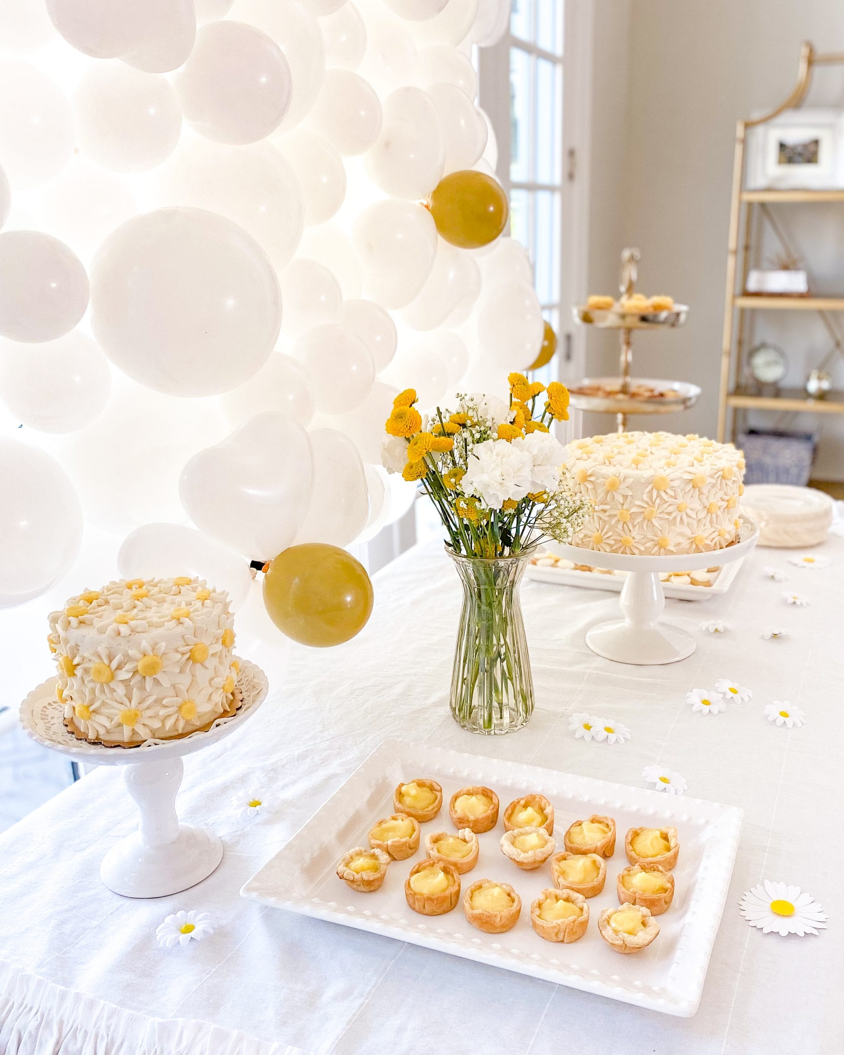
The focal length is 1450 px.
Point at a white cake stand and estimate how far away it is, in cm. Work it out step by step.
Position in the image: (151, 792)
Opposite edges: (54, 678), (189, 885)
Span in pixels = √((189 − 54)² + (885 − 678)²) = 247 px
Actual span ≈ 21.0 cm
Depth = focal length × actual span / span in pixels = 1450 × 21.0 / 247 = 123.3 cm
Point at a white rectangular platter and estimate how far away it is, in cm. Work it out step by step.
Position in the image: (515, 948)
Opposite edges: (279, 850), (722, 910)
Span in pixels = √((722 − 279)² + (910 − 850)²) = 447 px
Actual span ≈ 37.2 cm
Depth = focal length × actual span / span in pixels = 1450 × 37.2 / 447 = 120.7 cm
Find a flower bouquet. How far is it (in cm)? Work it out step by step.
Position in the image: (490, 526)
Opposite edges: (483, 396), (499, 731)
Span in pixels = √((499 − 483)² + (731 − 396)²) = 335 px
Actual span ≈ 32.1 cm
Depth = focal length × actual span / span in pixels = 1450 × 32.1 / 335 = 138.9 cm
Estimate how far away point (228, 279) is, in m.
1.301
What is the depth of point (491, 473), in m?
1.307
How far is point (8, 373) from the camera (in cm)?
130.2
